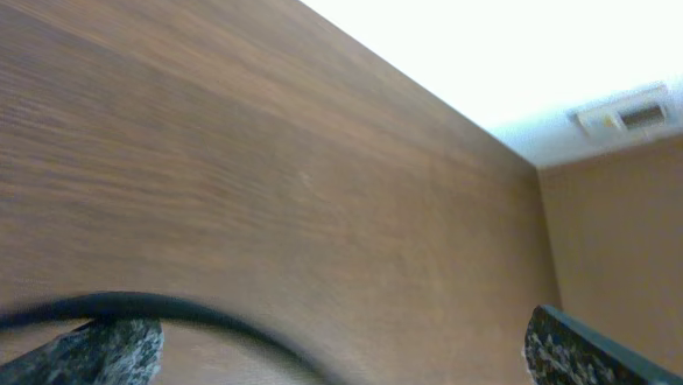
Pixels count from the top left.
Of the spot at <99, 258> and the spot at <501, 277>, which sits deeper in the scene?
the spot at <501, 277>
distance camera the spot at <301, 120>
approx. 36.3cm
What distance is the spot at <288, 377> from the camera at?
approx. 29.0cm
Kindly provide the distance between the spot at <229, 245> and the spot at <99, 258>.
approx. 8.3cm
In terms of depth, which comes first from the camera: the spot at <370, 34> or the spot at <103, 71>?
the spot at <103, 71>
What depth would a depth sensor at the camera report for the spot at <229, 245>?
approx. 28.1cm
